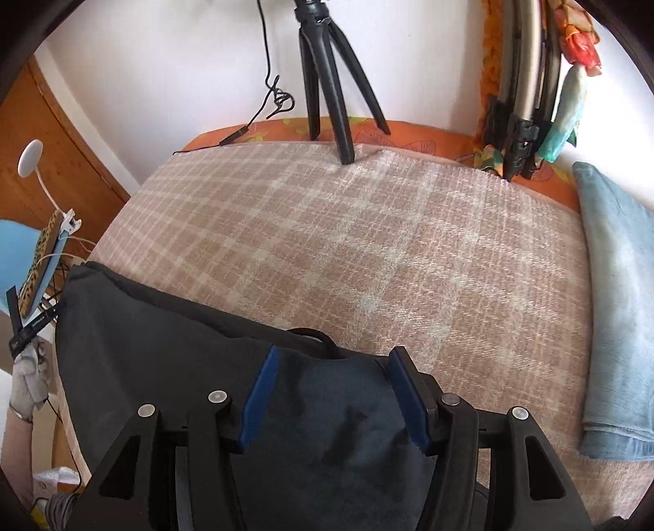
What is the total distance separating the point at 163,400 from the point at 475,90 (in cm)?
42.0

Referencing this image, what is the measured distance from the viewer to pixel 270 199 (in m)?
0.236

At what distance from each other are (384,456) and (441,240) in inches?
5.84

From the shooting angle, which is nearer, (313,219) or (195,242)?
(313,219)

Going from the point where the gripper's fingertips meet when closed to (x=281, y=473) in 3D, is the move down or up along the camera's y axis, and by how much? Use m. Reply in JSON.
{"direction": "down", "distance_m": 0.069}

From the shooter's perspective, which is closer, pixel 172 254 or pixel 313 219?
pixel 313 219

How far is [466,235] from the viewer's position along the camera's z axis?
0.169 m

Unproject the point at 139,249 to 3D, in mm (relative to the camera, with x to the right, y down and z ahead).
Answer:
(-262, -46, 274)

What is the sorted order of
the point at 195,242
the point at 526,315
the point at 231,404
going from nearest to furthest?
the point at 231,404
the point at 526,315
the point at 195,242

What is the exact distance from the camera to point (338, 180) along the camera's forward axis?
22.6 cm

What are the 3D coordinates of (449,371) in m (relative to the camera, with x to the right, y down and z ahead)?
(0.070, 0.052, 0.129)

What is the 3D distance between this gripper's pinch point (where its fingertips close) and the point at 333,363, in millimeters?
13

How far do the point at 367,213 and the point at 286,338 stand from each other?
117 millimetres

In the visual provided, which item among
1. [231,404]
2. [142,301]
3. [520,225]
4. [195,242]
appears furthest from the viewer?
[195,242]

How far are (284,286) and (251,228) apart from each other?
77 mm

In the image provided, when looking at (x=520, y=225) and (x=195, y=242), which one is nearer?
(x=520, y=225)

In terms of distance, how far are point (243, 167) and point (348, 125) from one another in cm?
14.9

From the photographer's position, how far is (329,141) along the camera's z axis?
0.269 metres

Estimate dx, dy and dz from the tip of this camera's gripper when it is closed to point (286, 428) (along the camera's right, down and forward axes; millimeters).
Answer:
(-26, 46, -4)

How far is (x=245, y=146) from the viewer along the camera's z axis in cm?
32.4

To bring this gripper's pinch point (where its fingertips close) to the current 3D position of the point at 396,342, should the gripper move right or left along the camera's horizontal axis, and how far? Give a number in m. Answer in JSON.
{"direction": "right", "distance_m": 0.039}

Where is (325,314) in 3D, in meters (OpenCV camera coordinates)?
(-0.003, 0.020, 0.164)

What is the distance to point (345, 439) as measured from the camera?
0.389 ft

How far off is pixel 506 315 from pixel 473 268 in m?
0.041

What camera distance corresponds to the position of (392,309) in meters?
0.156

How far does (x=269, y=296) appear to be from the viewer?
0.181 meters

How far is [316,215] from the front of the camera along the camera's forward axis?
210 millimetres
